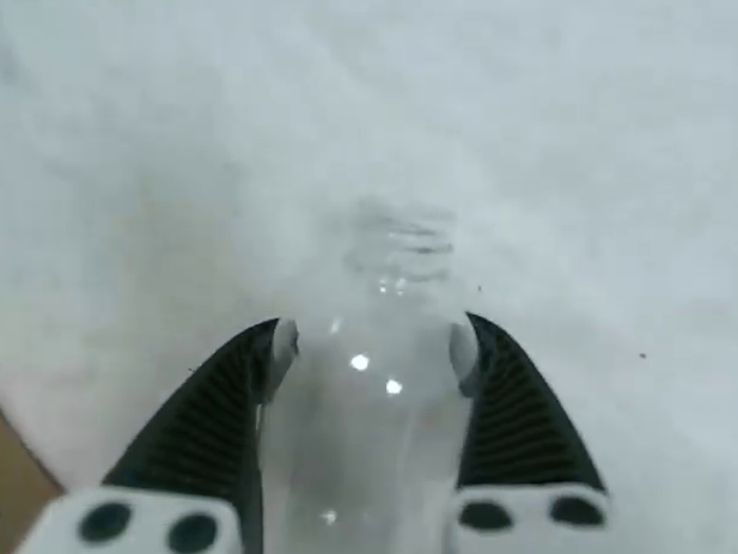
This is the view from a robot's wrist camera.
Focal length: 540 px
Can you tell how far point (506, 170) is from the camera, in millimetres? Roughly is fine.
117
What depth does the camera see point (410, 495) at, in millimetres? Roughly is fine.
137
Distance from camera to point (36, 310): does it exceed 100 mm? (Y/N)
Y
